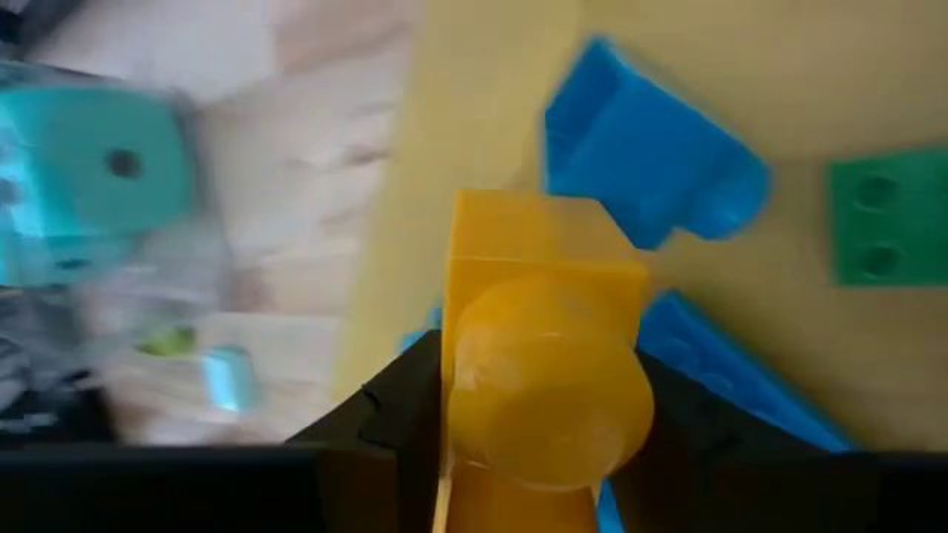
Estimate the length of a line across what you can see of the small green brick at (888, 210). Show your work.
Actual size ≈ 3.0 cm
Opposite edges: (888, 156), (888, 285)
Apparent size = 285 - 156 = 129 px
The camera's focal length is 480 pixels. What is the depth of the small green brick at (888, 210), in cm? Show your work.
Distance = focal length * actual size / apparent size = 480 * 3.0 / 129 = 11.2 cm
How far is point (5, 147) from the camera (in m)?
0.246
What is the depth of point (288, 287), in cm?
28.8
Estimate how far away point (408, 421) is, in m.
0.066
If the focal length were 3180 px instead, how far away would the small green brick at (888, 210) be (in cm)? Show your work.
Distance = focal length * actual size / apparent size = 3180 * 3.0 / 129 = 74.0 cm
